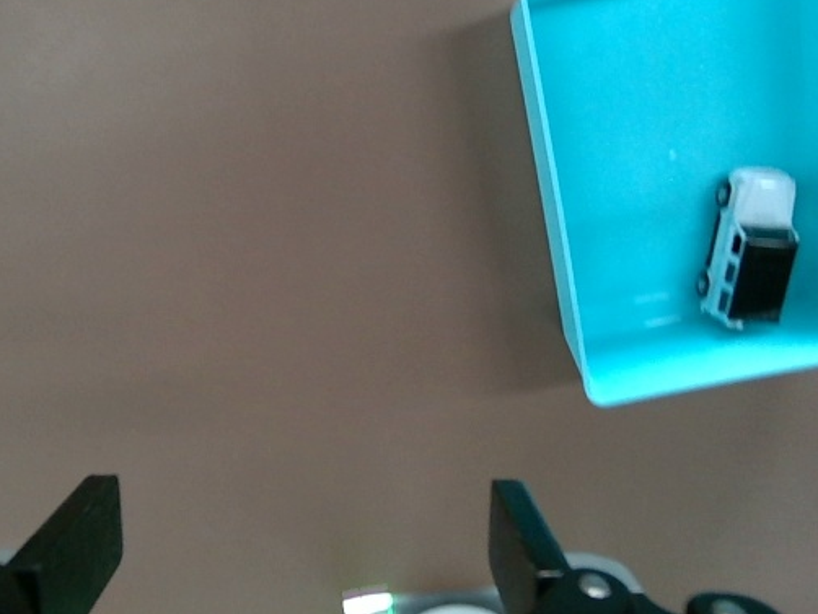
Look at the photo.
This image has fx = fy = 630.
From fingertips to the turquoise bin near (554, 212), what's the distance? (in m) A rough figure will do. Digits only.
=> 0.38
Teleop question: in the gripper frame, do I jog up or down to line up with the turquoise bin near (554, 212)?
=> up
